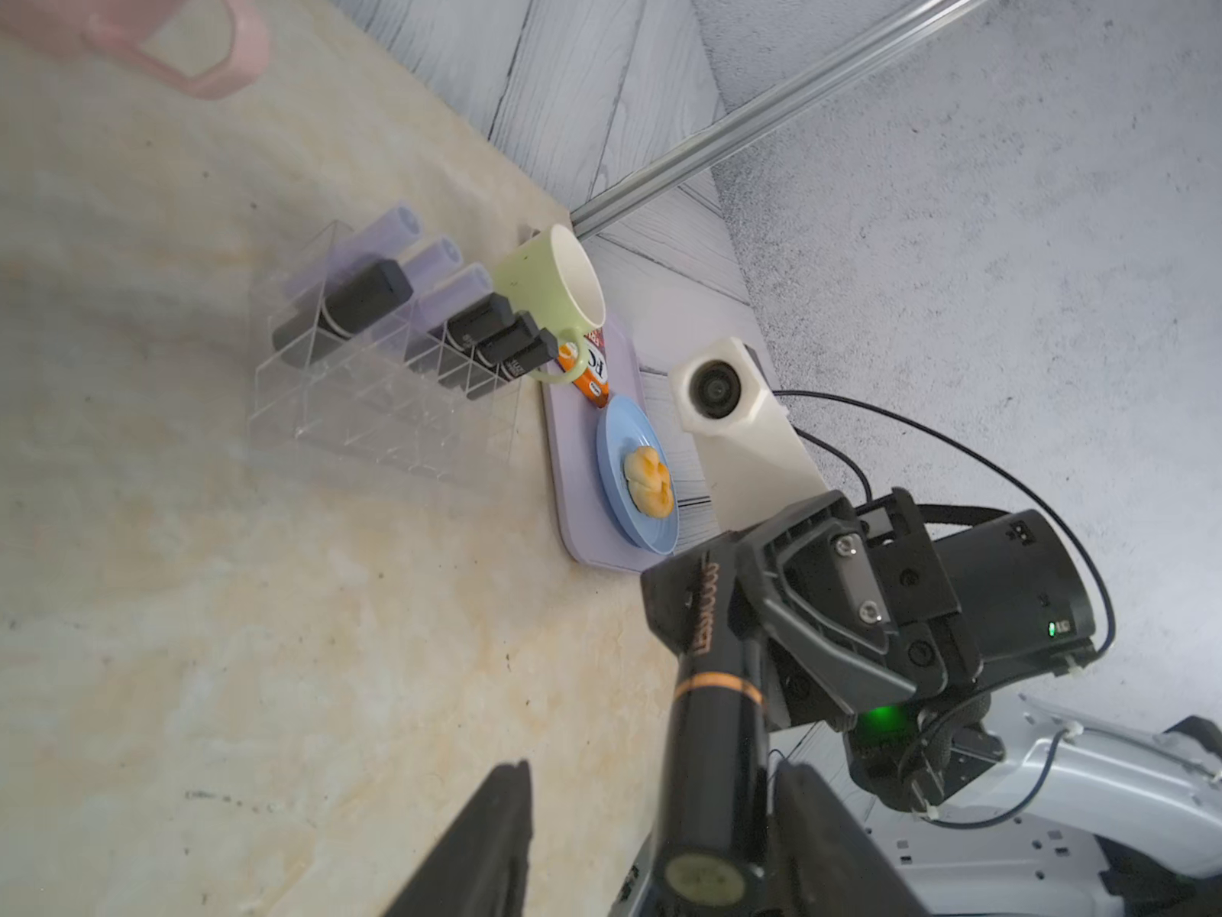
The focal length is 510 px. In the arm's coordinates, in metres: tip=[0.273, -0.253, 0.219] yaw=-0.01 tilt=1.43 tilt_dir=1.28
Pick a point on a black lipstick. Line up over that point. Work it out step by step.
Black lipstick: at (711, 737)
Spot straight below the gripper: (638, 776)
Gap right in the image ≈ 0.000 m
Gap up in the image ≈ 0.004 m
Image right, in the arm's axes = (cos(yaw), sin(yaw)) = (cos(-0.01), sin(-0.01)) = (1.000, -0.010)
Image up, in the arm's axes = (-sin(yaw), cos(yaw)) = (0.010, 1.000)
Move = gap right * image right + gap up * image up = 0.000 * (1.000, -0.010) + 0.004 * (0.010, 1.000) = (0.000, 0.004) m
Target = tip + move = (0.273, -0.253) + (0.000, 0.004) = (0.273, -0.249) m
Length of the move = sqrt(0.000^2 + 0.004^2) = 0.004 m
Already lined up (within 0.02 m)? 0.004 < 0.02, so yes
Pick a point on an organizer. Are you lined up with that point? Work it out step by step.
Organizer: at (363, 413)
Spot straight below the gripper: (638, 776)
Gap right in the image ≈ 0.001 m
Gap up in the image ≈ 0.219 m
Image right, in the arm's axes = (cos(yaw), sin(yaw)) = (cos(-0.01), sin(-0.01)) = (1.000, -0.010)
Image up, in the arm's axes = (-sin(yaw), cos(yaw)) = (0.010, 1.000)
Move = gap right * image right + gap up * image up = 0.001 * (1.000, -0.010) + 0.219 * (0.010, 1.000) = (0.003, 0.219) m
Target = tip + move = (0.273, -0.253) + (0.003, 0.219) = (0.276, -0.034) m
Length of the move = sqrt(0.003^2 + 0.219^2) = 0.219 m
Lined up (within 0.02 m)? 0.219 >= 0.02, so no
